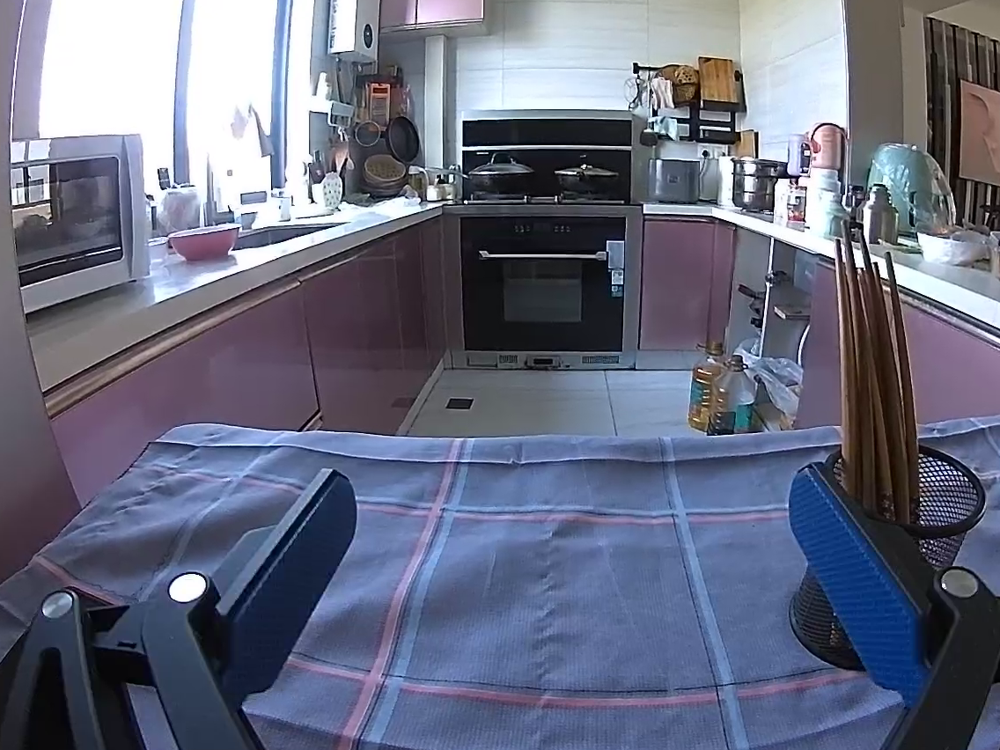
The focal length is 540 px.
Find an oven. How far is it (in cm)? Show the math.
Position in the image: (544, 291)
Opposite edges: (454, 285), (638, 287)
Apparent span = √((638 − 454)² + (287 − 285)²) = 184 px
Physical span ≈ 83.9 cm
Distance = focal length × physical span ÷ apparent span = 540 × 83.9 ÷ 184 = 246.2 cm
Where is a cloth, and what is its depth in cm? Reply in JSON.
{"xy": [548, 672], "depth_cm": 22.2}
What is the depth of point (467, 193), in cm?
258.8
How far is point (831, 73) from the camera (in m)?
1.693
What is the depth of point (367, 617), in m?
0.246
